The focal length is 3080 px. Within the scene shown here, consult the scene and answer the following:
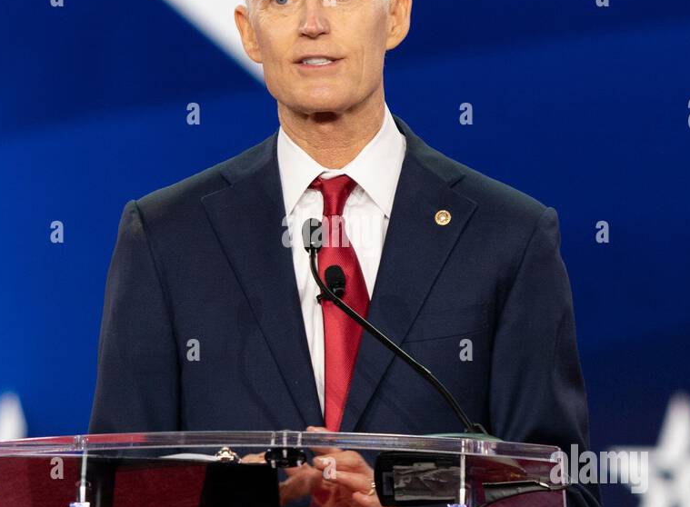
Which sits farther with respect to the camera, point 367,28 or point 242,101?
point 242,101

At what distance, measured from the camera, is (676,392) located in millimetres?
7713

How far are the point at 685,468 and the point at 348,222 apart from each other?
6.52 feet

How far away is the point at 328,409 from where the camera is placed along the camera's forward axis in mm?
5584

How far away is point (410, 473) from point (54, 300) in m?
4.12

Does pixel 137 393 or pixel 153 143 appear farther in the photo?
pixel 153 143

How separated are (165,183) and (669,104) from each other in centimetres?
128

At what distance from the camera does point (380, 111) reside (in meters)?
6.10

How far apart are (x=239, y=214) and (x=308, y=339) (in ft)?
1.30

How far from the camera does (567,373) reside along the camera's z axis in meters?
5.65

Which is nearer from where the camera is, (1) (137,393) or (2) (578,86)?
(1) (137,393)

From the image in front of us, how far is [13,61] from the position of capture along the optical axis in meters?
7.78

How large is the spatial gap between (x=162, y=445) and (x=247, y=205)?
7.44 ft

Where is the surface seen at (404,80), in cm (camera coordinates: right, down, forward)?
(15, -43, 771)

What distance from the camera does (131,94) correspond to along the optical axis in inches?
307

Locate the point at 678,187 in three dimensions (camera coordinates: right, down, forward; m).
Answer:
(0.84, -0.17, 7.73)

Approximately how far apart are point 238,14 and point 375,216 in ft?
2.00

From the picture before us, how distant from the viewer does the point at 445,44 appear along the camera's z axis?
25.4 ft

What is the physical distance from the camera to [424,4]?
772 cm

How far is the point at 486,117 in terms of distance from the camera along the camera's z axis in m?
7.73

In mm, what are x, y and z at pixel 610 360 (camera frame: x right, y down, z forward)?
(669, 269, 7767)
